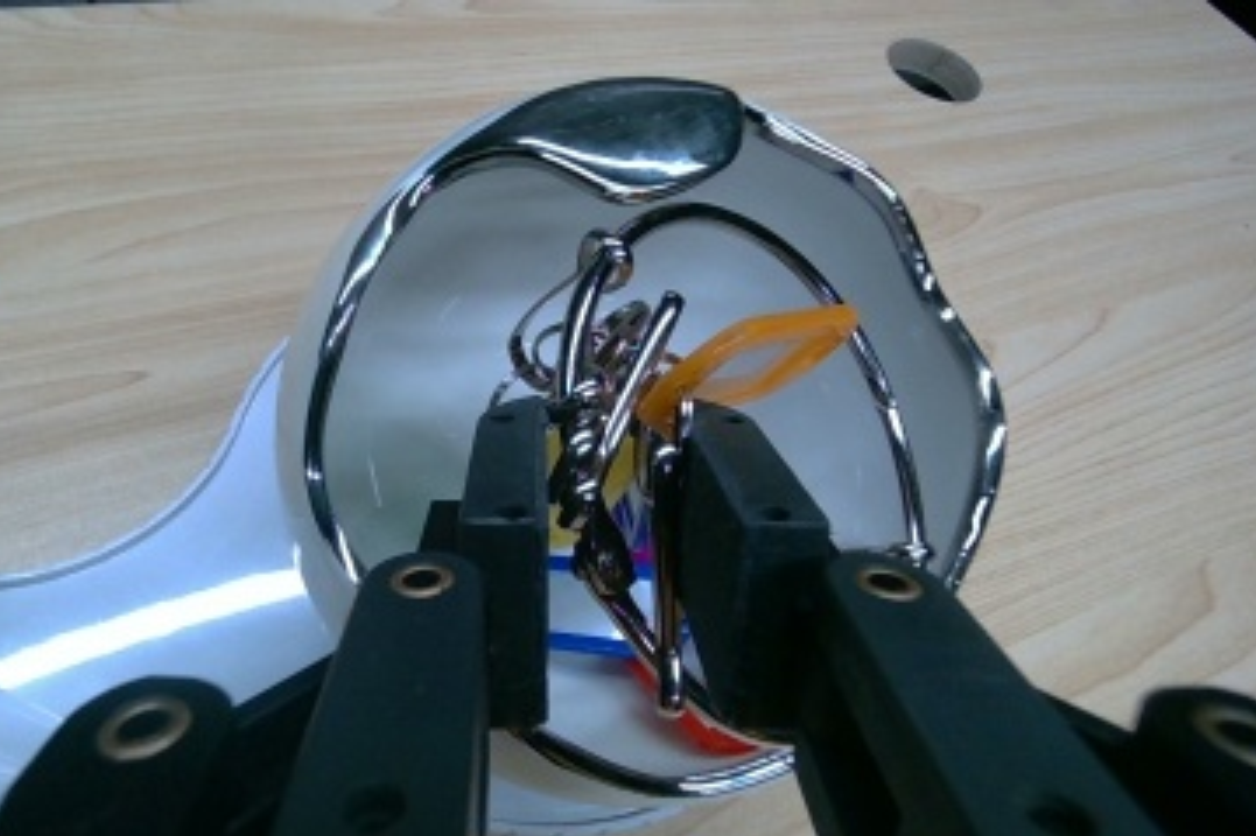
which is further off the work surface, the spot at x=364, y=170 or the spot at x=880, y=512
the spot at x=880, y=512

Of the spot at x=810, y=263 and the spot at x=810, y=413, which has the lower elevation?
the spot at x=810, y=413

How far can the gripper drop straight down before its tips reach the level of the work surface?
9.7 centimeters

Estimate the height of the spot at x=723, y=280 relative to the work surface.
6.7 centimeters

